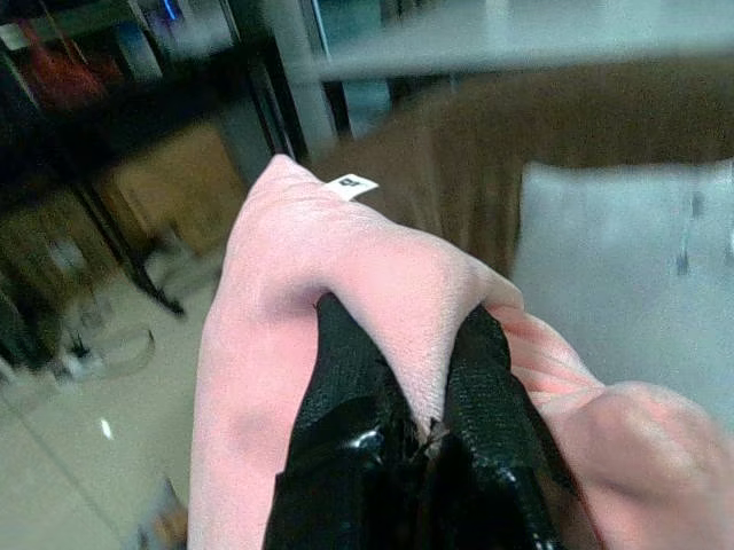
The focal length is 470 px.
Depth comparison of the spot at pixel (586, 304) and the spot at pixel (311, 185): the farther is the spot at pixel (586, 304).
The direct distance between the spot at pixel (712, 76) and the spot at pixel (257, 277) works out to 53 centimeters.
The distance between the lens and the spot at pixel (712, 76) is 45 centimeters.
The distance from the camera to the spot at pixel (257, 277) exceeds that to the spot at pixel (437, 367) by 6 centimeters.
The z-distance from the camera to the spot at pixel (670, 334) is 34 centimeters.
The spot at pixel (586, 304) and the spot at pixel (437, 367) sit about 36 centimeters from each other.
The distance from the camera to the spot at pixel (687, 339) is 33 centimeters.
